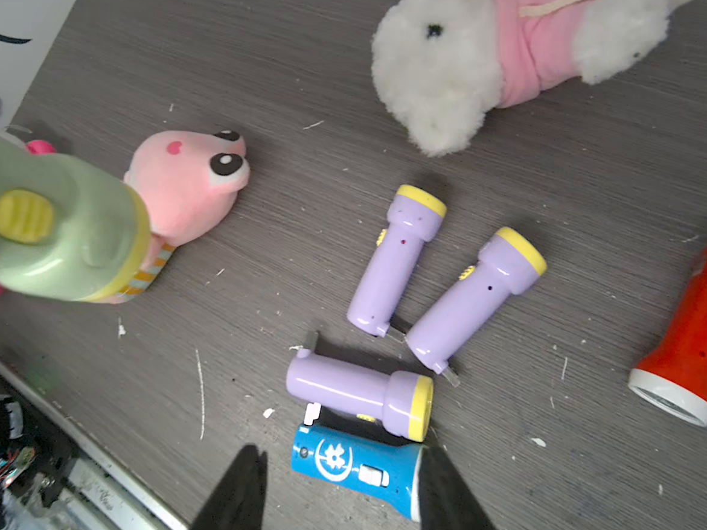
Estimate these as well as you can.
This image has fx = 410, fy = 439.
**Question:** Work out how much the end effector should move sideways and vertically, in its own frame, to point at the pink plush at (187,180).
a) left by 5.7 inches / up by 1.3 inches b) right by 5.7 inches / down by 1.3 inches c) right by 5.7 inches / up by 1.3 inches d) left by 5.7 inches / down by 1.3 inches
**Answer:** d

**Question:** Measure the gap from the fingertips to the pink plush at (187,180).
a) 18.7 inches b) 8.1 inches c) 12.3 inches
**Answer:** c

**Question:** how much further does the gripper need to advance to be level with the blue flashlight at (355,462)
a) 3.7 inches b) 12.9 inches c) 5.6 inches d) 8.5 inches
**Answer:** c

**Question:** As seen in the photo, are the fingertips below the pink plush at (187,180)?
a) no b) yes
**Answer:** b

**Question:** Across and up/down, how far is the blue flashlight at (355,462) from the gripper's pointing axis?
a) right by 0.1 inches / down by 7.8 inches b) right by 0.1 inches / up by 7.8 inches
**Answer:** a

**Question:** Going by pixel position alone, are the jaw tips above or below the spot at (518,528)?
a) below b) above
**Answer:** b

